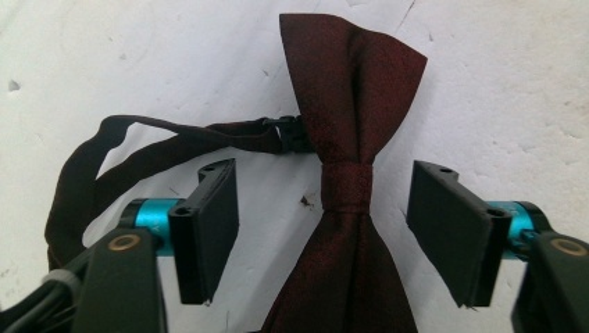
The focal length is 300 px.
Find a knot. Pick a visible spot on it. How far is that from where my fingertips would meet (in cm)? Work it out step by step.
Where the fingertips would meet: at (322, 183), depth ≈ 11.2 cm
Knot: at (346, 176), depth ≈ 8.2 cm
Ahead = object depth − fingertip depth = 8.2 − 11.2 = -3.0 cm
Right of the fingertips ≈ 0.4 cm
Down from the fingertips ≈ -0.4 cm
Straight-line distance = √(ahead² + right² + down²) = √((-3.0)² + 0.4² + (-0.4)²) = 3.1 cm
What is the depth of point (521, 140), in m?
0.11
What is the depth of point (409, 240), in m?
0.11
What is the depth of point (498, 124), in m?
0.12
